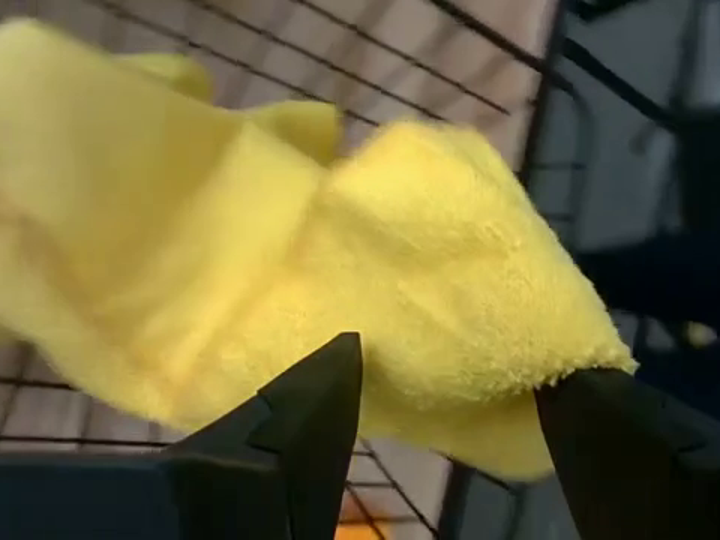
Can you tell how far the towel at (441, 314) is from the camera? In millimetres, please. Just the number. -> 102
